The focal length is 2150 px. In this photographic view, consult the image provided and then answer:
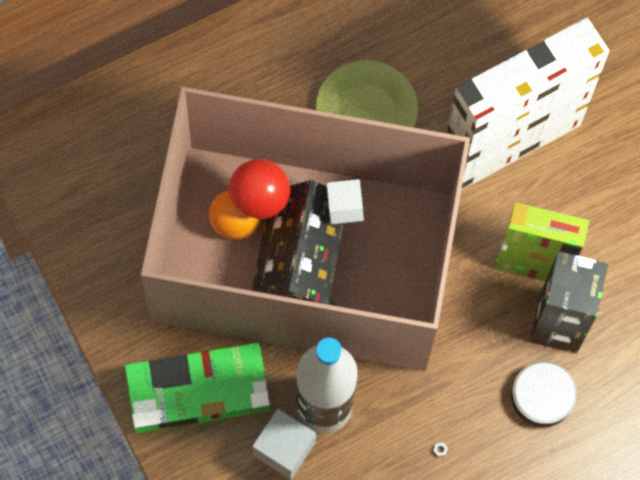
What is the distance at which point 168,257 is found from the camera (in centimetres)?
294.7

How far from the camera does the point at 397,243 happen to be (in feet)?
9.708

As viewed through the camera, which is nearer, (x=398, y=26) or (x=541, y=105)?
(x=541, y=105)

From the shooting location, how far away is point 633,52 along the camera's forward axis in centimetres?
305.4

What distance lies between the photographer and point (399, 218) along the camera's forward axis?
2970 mm

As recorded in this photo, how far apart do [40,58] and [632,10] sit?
84.9 cm

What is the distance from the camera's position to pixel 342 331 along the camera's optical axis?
9.162 ft

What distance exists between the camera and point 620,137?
301.5cm

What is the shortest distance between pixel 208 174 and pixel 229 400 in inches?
13.11

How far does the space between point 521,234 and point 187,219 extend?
479mm

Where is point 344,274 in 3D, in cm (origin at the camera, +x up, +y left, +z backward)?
(-4.7, -3.4, -294.4)

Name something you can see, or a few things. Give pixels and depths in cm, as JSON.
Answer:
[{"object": "plate", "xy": [369, 94], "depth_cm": 302.3}, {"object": "cube", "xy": [284, 444], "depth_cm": 281.3}]

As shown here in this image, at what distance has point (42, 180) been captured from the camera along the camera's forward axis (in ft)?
9.777

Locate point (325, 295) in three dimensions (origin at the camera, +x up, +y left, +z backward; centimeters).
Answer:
(-7.4, -0.7, -285.3)

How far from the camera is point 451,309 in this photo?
9.630 feet

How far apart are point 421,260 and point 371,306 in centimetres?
9.6

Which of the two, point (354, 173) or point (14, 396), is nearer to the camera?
point (354, 173)
